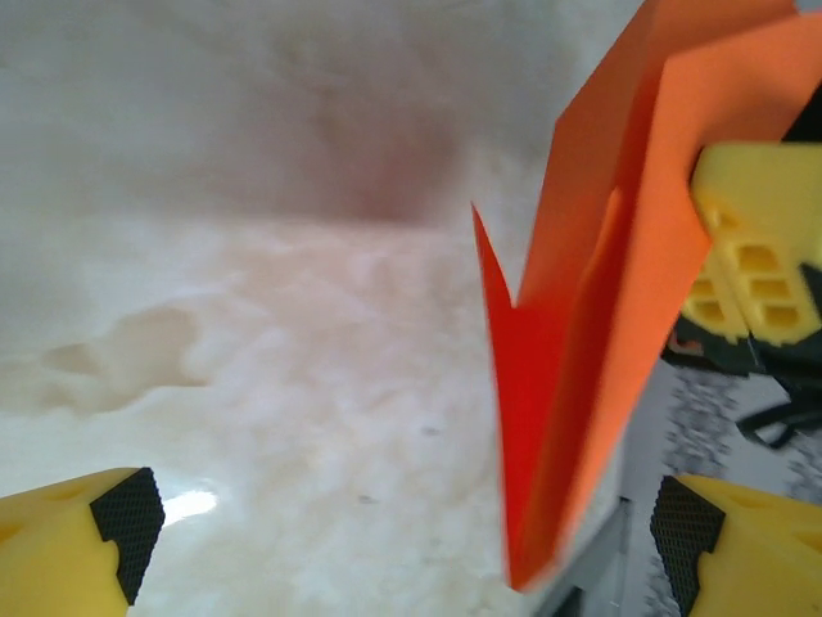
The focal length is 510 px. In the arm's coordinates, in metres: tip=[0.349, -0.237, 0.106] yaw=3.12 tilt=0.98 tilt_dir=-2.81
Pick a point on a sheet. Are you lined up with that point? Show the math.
Sheet: at (577, 320)
Where the gripper would land if lowered vertically: (154, 400)
Error right in the picture ≈ 0.046 m
Error up in the picture ≈ 0.029 m
Picture right, in the arm's axes = (cos(yaw), sin(yaw)) = (cos(3.12), sin(3.12)) = (-1.000, 0.022)
Picture up, in the arm's axes = (-sin(yaw), cos(yaw)) = (-0.022, -1.000)
Move = error right × picture right + error up × picture up = 0.046 × (-1.000, 0.022) + 0.029 × (-0.022, -1.000) = (-0.047, -0.028) m
Target = tip + move = (0.349, -0.237) + (-0.047, -0.028) = (0.302, -0.265) m
Distance to move = √((-0.047)² + (-0.028)²) = 0.055 m
Lined up (within 0.02 m)? 0.055 ≥ 0.02, so no
